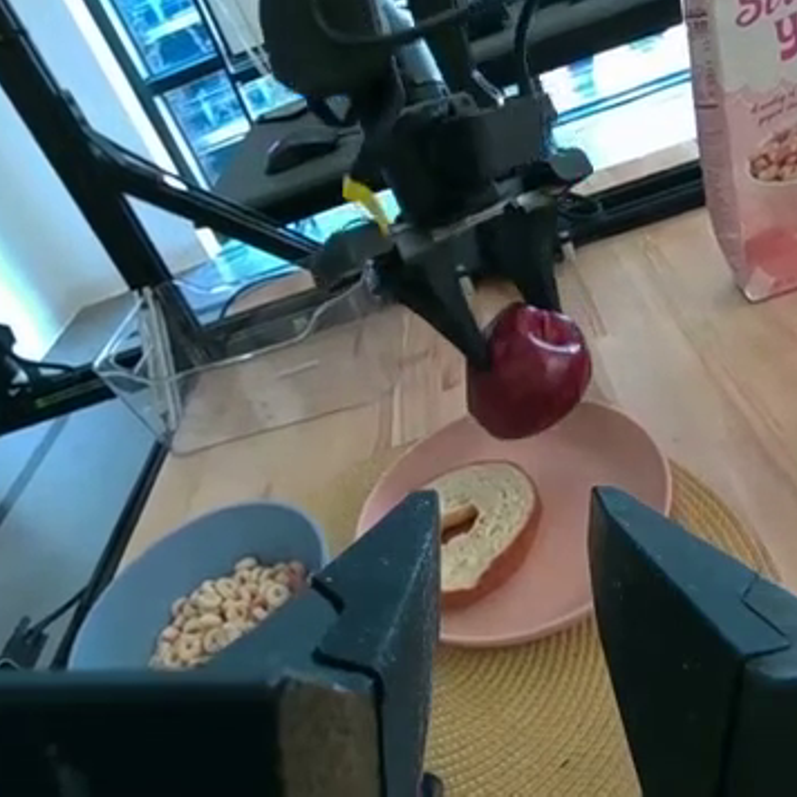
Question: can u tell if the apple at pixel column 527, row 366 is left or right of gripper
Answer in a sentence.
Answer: The apple at pixel column 527, row 366 is positioned to the gripper's right.

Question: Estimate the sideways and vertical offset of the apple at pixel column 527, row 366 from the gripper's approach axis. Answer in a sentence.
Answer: The in-plane displacement from the gripper axis to the apple at pixel column 527, row 366 amounts to 0.034 m to the right and 0.072 m down.

